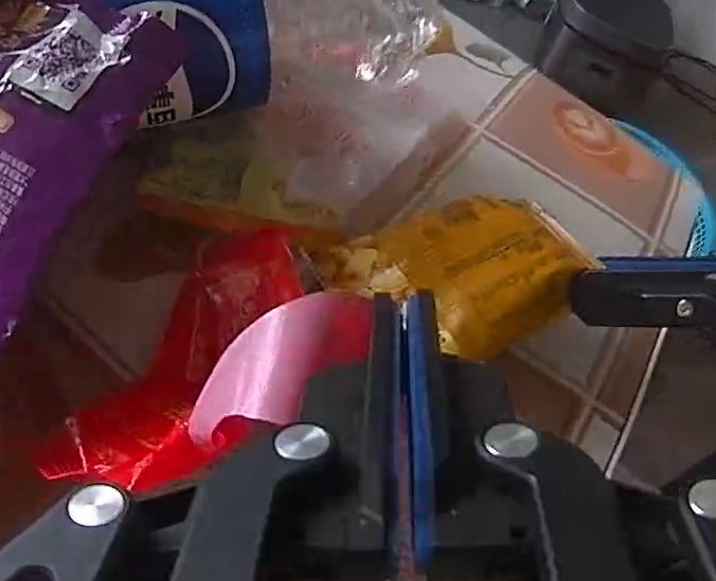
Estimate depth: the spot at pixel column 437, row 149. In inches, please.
11.2 inches
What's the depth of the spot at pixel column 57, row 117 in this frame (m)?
0.158 meters
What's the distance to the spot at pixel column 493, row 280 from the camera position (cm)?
19.7 centimeters
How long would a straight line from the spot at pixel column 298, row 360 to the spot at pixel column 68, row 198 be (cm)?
8.3 centimeters
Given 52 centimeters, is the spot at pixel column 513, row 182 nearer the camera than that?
yes
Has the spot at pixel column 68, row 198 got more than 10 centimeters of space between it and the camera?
yes
